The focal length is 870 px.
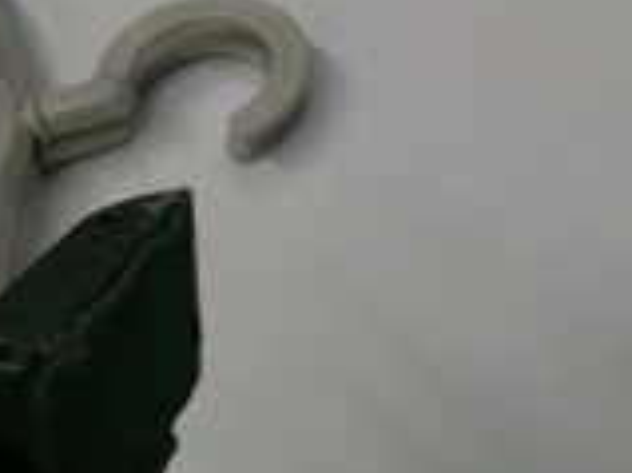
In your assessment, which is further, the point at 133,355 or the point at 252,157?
the point at 252,157

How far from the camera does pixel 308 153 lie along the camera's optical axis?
259 millimetres

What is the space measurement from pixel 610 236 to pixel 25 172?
0.168 meters

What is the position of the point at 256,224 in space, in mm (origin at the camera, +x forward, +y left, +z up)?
(247, 16, 4)

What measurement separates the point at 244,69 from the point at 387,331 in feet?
0.361

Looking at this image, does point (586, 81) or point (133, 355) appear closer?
point (133, 355)

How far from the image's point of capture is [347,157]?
0.838ft

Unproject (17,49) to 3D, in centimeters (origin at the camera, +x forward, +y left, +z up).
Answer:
(31.6, 10.4, 6.7)

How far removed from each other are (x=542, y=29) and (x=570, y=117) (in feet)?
0.131

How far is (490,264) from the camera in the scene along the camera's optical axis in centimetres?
22.4

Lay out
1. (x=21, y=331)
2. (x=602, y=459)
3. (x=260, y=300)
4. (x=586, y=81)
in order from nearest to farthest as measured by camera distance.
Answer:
(x=21, y=331)
(x=602, y=459)
(x=260, y=300)
(x=586, y=81)

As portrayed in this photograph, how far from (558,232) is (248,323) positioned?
85mm

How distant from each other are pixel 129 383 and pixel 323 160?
17.9 centimetres

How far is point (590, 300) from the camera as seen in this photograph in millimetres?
212

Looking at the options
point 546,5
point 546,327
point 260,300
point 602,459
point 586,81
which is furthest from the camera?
point 546,5

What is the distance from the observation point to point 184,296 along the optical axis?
95 millimetres

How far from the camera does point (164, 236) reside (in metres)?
0.090

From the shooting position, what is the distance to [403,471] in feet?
0.648

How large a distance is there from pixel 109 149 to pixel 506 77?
125mm

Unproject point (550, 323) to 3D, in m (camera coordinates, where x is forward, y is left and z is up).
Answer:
(0.211, -0.058, -0.022)

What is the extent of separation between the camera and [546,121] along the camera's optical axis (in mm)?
249

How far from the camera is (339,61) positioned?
0.922 ft
